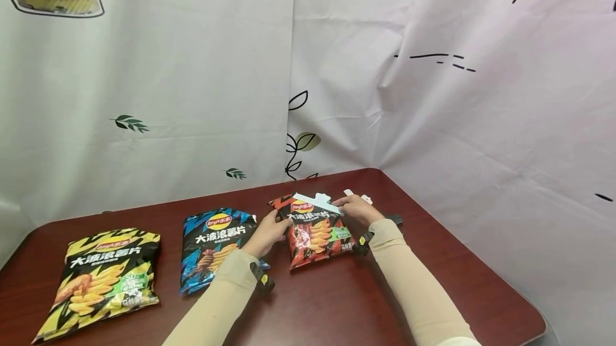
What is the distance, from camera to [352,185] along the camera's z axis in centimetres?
82.3

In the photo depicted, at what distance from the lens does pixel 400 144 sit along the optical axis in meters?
0.732

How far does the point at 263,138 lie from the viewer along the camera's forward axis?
654mm

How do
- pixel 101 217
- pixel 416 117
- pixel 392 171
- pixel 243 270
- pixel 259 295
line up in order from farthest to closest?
pixel 101 217
pixel 392 171
pixel 416 117
pixel 259 295
pixel 243 270

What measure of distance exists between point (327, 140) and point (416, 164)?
27.1cm

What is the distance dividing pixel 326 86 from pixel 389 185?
42.2 cm

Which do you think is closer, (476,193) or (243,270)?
(243,270)

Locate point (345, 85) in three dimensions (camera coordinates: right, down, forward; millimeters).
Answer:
(99, -254, 631)

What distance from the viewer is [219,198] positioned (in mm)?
856

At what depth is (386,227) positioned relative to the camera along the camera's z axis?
0.461m

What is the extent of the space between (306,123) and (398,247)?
1.414 ft

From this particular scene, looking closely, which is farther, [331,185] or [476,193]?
[331,185]

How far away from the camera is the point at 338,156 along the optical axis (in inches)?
31.42

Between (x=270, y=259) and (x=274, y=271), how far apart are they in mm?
33

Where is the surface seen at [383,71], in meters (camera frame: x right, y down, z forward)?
(0.194, -0.290, 0.617)

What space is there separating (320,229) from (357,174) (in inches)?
15.44

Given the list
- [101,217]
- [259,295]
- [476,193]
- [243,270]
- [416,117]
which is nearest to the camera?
[243,270]

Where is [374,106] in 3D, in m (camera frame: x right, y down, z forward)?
(0.191, -0.212, 0.688)

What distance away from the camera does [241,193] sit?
2.733 feet

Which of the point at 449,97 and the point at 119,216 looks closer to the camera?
the point at 449,97

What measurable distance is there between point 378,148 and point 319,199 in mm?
315

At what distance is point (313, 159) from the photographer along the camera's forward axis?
76.7 cm

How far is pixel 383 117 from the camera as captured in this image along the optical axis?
720mm
